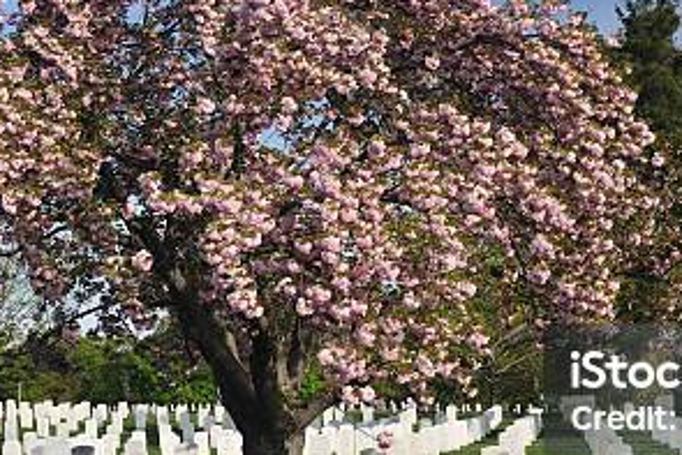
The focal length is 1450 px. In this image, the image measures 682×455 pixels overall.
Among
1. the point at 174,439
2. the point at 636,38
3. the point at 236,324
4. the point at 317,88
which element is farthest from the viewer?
the point at 636,38

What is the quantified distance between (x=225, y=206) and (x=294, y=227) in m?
1.22

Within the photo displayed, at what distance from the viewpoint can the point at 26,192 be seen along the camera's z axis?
1775cm

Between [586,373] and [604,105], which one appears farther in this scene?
[586,373]

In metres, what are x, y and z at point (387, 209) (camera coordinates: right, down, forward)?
(0.60, -0.24, 18.75)

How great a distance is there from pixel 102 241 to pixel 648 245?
891 cm

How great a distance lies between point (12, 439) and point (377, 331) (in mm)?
17747

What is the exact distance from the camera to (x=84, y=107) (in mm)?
19791

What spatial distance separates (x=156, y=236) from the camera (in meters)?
20.9

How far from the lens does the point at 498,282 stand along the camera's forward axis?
72.8 feet

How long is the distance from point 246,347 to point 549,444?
69.8 feet

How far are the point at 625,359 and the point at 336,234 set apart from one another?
1535 centimetres

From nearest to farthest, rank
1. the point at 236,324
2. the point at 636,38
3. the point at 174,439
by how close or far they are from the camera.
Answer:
the point at 236,324 < the point at 174,439 < the point at 636,38

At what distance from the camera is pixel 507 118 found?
21.8 m

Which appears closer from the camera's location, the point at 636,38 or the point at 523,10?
the point at 523,10

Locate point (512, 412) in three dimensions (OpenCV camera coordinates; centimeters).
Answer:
(776, 839, 6540)

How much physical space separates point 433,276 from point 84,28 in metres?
5.83

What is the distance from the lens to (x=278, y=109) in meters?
18.9

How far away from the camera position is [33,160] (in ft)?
58.6

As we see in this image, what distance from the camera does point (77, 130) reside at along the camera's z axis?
19.0 meters

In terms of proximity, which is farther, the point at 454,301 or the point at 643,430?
the point at 643,430

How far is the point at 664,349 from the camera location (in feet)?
94.5

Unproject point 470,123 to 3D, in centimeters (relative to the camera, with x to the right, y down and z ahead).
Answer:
(179, -144, 2002)
